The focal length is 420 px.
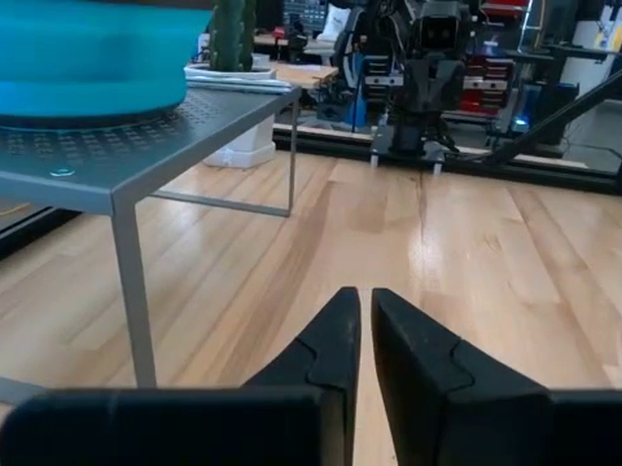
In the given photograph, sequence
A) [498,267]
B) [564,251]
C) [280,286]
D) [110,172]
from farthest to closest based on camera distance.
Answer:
[564,251]
[498,267]
[280,286]
[110,172]

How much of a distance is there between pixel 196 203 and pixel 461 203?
36.0cm

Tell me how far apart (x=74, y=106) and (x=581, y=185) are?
0.720 metres

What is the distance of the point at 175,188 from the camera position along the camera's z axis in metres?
0.572

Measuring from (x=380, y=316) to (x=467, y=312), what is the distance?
30.5 centimetres

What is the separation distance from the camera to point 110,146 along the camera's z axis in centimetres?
22.4

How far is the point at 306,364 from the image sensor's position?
66 millimetres

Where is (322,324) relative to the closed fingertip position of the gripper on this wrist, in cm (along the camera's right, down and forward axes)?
(-1.3, -0.2, -2.7)

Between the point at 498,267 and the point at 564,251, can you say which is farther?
the point at 564,251

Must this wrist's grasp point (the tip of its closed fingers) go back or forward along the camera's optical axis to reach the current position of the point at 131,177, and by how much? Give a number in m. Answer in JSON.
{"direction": "forward", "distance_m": 0.080}

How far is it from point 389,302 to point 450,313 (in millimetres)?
292

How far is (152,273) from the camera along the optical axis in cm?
39.1

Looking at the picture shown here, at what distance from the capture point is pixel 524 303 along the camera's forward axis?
0.381 m

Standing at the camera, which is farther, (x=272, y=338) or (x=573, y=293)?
(x=573, y=293)

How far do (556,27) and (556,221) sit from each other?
3677 millimetres

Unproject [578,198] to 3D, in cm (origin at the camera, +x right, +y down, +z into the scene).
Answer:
(41.9, -5.4, 63.6)

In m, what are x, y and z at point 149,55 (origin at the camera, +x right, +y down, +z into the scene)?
(-0.086, -0.095, 0.228)

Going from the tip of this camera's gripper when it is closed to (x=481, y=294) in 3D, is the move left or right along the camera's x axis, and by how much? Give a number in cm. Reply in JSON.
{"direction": "right", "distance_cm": 14.7}

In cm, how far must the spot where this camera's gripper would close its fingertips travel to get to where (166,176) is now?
14.5

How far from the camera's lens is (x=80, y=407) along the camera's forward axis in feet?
0.117

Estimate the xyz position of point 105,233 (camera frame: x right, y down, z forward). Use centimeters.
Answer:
(-21.7, 0.1, 45.2)

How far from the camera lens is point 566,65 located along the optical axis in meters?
3.364

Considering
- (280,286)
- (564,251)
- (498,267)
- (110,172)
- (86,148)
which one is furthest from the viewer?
(564,251)

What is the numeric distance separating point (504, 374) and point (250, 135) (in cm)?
61.3

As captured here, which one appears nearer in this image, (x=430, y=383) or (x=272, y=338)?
(x=430, y=383)

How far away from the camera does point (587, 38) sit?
10.779ft

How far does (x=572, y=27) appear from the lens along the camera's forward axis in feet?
10.796
